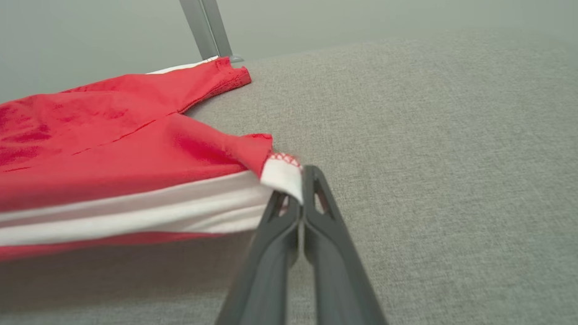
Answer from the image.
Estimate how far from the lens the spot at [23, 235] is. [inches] approximately 4.7 in
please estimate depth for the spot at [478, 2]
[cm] approximately 62.1 cm
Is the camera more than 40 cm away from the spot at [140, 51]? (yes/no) yes
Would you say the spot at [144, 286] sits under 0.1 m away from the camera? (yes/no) no
